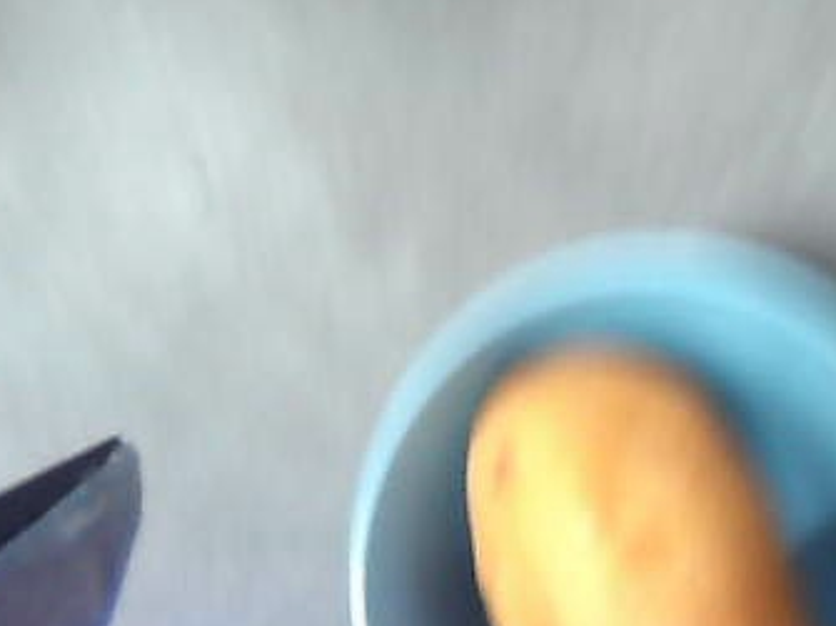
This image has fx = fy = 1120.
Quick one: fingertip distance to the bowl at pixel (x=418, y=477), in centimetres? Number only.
11.0

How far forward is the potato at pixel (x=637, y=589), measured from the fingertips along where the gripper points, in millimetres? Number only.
60

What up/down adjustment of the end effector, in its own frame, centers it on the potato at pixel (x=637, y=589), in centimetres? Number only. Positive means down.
6.5

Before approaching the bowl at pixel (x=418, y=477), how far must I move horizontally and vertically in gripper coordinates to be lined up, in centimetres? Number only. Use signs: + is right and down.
[-2.7, 5.9]

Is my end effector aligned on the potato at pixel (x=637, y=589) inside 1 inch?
Nope

